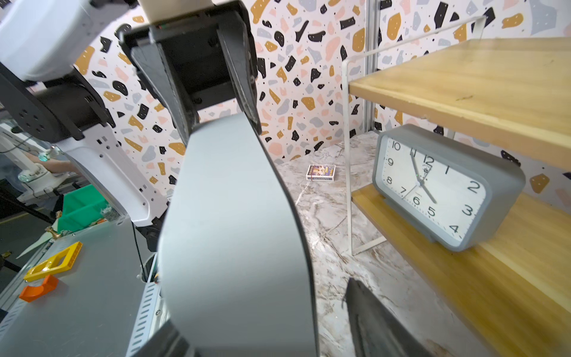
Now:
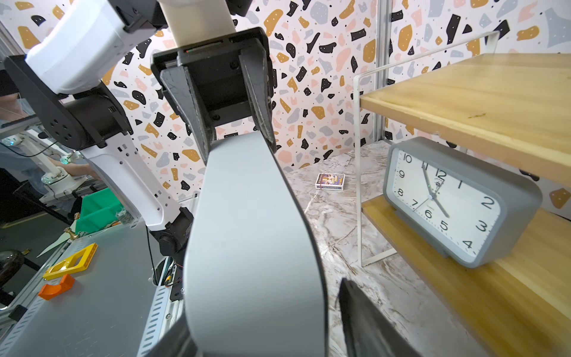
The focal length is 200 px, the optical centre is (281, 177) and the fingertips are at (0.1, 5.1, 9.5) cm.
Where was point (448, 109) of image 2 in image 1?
[436, 92]
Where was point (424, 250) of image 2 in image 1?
[412, 237]
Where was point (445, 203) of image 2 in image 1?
[433, 189]
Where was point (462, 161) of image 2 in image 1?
[449, 147]
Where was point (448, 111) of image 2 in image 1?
[436, 94]
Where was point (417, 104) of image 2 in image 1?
[406, 88]
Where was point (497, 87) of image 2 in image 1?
[484, 71]
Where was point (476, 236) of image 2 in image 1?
[462, 220]
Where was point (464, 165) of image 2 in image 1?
[452, 151]
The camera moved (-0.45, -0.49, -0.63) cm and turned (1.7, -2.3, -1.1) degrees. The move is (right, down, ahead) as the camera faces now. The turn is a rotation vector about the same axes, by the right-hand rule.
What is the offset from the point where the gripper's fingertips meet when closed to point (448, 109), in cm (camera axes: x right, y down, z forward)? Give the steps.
In image 1: (436, 92)
Lens distortion: small, but non-square pixels can throw off triangulation
Depth ~ 17.5 cm
Right of the camera ~ 14.7 cm
Down from the camera ~ -5.5 cm
Offset = (right, down, depth) - fingertips = (14.7, -5.5, 17.5) - (0.1, 5.1, 9.5) = (14.6, -10.6, 8.0) cm
Between the fingers? no
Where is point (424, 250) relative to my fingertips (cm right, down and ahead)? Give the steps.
In image 1: (412, 237)
Lens distortion: small
Without the rotation = (412, 237) rotated by (-1.7, 2.3, 1.1) degrees = (424, 248)
Parallax in y = 248 - 250 = -2 px, too small to triangulate
Depth ~ 26.2 cm
Right of the camera ~ 18.8 cm
Down from the camera ~ 9.0 cm
Offset = (right, down, depth) - fingertips = (18.8, 9.0, 26.2) - (0.1, 5.1, 9.5) = (18.7, 3.9, 16.7) cm
Between the fingers? no
